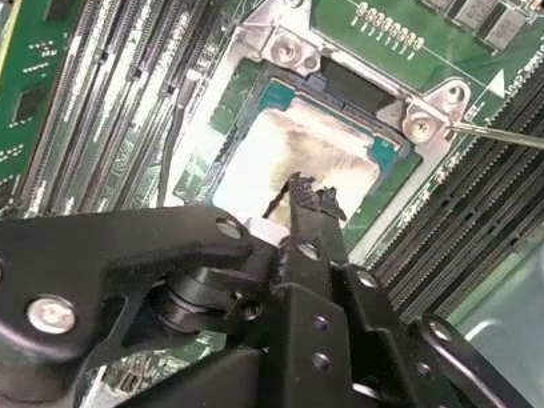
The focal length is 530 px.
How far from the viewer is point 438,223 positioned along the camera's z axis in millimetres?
183

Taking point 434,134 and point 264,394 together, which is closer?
point 264,394

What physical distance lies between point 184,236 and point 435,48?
9.7cm

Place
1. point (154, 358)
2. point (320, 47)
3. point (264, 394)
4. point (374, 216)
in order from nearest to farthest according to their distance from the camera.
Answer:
1. point (264, 394)
2. point (320, 47)
3. point (374, 216)
4. point (154, 358)

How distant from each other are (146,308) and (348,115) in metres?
0.088

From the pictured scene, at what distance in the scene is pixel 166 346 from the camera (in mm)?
104

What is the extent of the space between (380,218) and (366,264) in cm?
2.0

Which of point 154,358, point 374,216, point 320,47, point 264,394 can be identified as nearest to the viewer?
point 264,394

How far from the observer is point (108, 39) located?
6.00 inches

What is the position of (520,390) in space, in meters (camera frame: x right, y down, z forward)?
(0.082, 0.061, 0.170)

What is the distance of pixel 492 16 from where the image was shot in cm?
14.8

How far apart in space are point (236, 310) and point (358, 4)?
0.299 ft

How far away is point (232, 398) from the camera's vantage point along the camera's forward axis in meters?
0.073

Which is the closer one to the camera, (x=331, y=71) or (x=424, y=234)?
(x=331, y=71)

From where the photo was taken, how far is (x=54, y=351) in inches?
2.50

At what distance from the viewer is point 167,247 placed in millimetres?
96

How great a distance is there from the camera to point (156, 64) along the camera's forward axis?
157 mm

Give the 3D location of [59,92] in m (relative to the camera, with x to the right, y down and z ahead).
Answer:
(-0.063, -0.033, 0.158)

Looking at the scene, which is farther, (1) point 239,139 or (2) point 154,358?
(2) point 154,358

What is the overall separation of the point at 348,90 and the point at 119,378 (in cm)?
14.8

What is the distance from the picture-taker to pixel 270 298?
0.101m

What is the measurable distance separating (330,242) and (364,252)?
5.1 centimetres

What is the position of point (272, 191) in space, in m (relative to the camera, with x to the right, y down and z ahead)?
(0.000, -0.004, 0.171)
